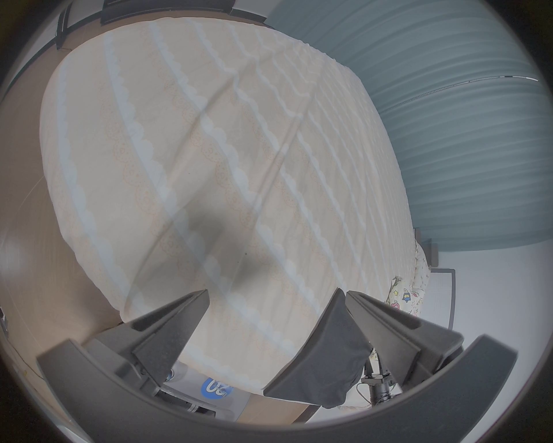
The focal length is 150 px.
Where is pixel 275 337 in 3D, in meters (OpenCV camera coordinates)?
(0.001, 0.154, 0.168)

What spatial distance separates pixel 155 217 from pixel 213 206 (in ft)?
0.18

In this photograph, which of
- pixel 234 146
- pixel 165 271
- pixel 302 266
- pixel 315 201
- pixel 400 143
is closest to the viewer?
pixel 165 271

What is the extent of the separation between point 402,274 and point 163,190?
1.04 metres

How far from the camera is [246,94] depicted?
6.52 inches

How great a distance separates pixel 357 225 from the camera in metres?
0.32

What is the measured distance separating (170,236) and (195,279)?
4.5 centimetres

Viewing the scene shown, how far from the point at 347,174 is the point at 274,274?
26.9 centimetres

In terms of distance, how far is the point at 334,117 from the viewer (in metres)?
0.31

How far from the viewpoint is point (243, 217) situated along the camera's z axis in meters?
0.16

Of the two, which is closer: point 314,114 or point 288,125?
point 288,125

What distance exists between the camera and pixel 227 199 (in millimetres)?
146

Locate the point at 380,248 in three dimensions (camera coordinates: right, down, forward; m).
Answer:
(0.329, 0.086, 0.409)

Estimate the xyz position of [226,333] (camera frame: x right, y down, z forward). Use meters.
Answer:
(-0.053, 0.120, 0.134)

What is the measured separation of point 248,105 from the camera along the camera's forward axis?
16.7 centimetres

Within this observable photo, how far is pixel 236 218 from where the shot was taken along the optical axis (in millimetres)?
152

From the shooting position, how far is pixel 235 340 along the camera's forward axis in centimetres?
13.8

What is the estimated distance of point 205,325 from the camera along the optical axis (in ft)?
0.40

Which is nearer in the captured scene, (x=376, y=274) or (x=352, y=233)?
(x=352, y=233)

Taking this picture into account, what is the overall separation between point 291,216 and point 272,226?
34mm

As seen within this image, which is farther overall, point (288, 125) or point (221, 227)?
point (288, 125)

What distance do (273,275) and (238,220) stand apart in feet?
0.26

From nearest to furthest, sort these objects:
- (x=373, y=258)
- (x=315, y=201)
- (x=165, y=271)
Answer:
(x=165, y=271) < (x=315, y=201) < (x=373, y=258)
